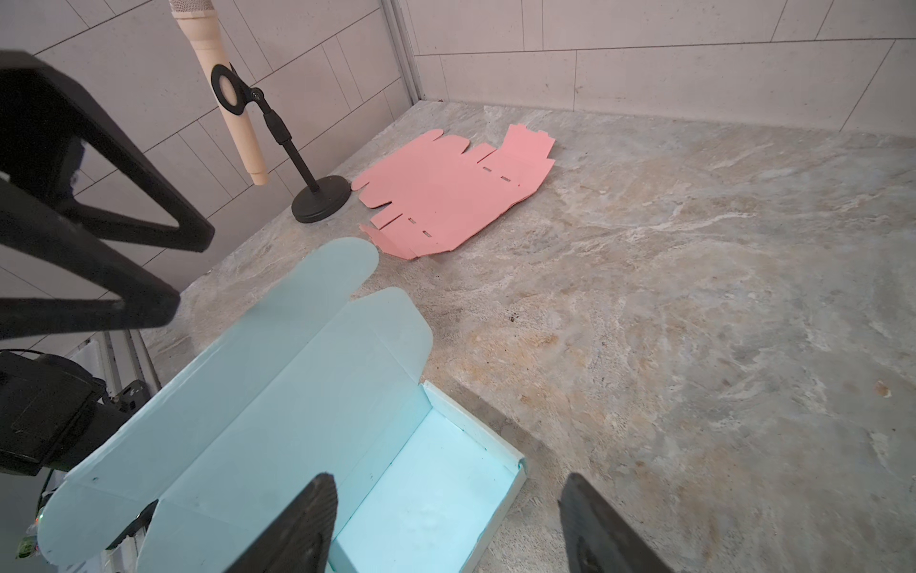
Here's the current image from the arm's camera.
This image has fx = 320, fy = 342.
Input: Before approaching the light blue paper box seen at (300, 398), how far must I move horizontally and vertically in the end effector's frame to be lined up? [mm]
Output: left by 84 mm and down by 47 mm
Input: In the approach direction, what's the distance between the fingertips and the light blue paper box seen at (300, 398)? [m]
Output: 0.092 m
